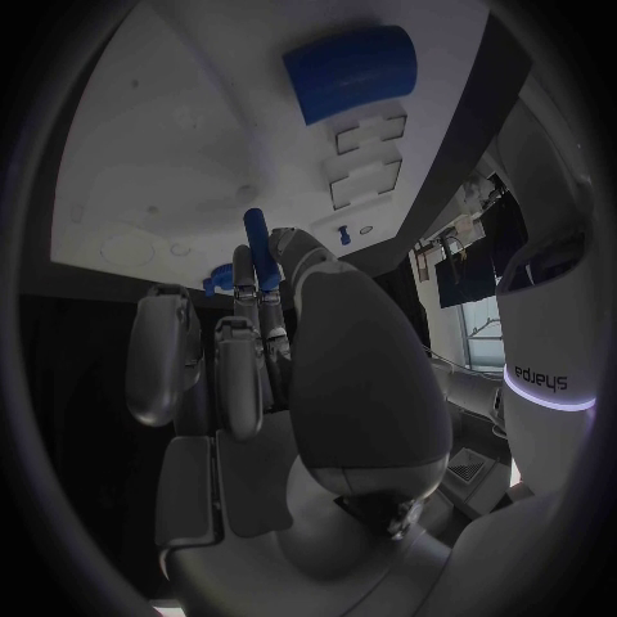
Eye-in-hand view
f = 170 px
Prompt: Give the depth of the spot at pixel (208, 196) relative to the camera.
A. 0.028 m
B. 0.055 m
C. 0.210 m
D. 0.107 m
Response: D.

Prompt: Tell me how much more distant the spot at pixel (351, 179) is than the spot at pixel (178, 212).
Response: 0.021 m

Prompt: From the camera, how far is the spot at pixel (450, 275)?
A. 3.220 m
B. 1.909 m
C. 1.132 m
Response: C.

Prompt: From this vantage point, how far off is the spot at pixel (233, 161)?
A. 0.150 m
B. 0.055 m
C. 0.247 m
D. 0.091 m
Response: D.

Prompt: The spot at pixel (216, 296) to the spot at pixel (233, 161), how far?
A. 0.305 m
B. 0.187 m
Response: A.

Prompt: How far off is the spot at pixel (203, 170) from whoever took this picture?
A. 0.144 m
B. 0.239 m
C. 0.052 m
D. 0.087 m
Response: D.

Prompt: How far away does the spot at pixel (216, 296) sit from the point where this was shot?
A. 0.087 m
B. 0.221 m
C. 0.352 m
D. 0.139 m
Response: C.

